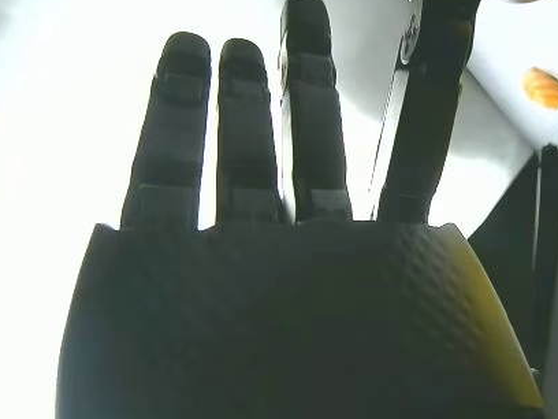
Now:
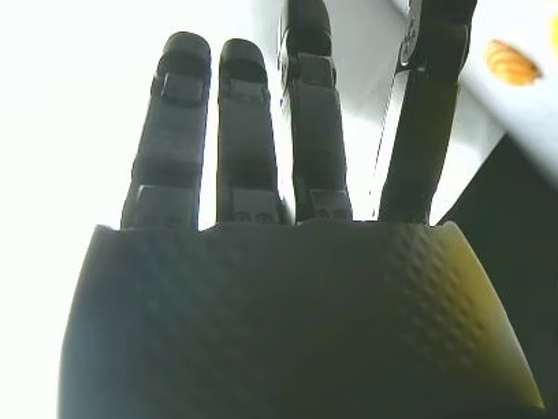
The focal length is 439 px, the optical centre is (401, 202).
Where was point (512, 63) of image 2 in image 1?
[549, 89]
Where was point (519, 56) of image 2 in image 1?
[556, 82]
